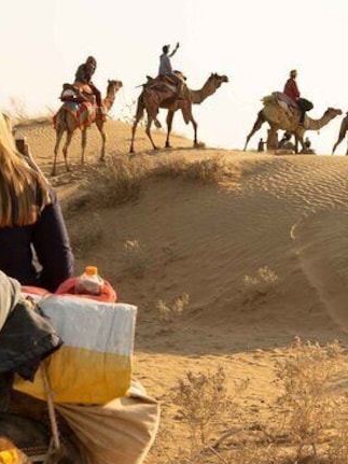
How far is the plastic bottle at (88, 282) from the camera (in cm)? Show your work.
Endpoints: (90, 265), (90, 295)
Physical size ≈ 10.3 cm
Apparent size = 295 - 265 = 30 px
Focal length ≈ 980 px
Distance from the camera = focal length × physical size / apparent size = 980 × 10.3 / 30 = 336.5 cm
